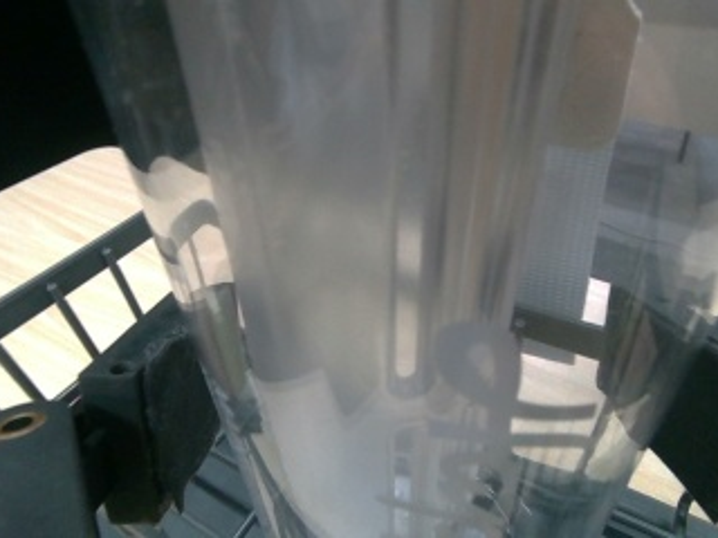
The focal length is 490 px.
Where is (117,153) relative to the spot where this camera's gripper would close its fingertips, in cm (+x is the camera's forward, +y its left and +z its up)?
(33.8, 23.2, 11.4)

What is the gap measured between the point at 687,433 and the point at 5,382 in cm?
29.2

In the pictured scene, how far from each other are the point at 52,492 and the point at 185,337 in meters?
0.028

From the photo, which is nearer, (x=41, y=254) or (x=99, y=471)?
(x=99, y=471)

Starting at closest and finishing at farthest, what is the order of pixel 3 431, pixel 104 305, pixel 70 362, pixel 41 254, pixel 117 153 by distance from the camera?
pixel 3 431 < pixel 70 362 < pixel 104 305 < pixel 41 254 < pixel 117 153

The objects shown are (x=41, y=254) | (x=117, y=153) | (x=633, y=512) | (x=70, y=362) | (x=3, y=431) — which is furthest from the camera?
(x=117, y=153)

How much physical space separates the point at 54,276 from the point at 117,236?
0.023 meters

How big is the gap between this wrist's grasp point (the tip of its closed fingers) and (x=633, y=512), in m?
0.091

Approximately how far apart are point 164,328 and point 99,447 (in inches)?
0.73

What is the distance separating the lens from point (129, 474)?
0.068 m

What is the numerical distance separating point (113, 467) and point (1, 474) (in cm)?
1.7

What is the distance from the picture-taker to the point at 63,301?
0.149 m

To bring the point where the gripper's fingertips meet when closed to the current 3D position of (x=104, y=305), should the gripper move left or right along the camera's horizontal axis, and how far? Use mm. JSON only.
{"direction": "left", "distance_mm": 162}

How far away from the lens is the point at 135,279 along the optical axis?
306mm

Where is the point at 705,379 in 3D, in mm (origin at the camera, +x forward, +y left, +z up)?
(70, -51, -16)

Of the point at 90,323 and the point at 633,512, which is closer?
the point at 633,512

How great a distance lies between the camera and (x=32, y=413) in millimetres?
62

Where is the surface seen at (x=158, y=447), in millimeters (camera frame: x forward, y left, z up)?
(68, 28, -25)

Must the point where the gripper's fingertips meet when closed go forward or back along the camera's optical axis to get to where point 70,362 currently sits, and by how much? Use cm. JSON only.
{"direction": "forward", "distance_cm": 14.6}

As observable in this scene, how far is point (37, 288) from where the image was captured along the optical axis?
144mm

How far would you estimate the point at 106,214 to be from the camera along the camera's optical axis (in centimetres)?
37.1

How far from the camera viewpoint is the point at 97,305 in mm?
290

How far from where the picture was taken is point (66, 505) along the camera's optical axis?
0.049 meters

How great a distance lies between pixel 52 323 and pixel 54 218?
0.126 meters

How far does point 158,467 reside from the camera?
0.226 ft

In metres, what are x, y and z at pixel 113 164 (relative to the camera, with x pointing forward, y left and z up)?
(0.436, 0.216, 0.092)

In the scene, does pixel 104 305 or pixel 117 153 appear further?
pixel 117 153
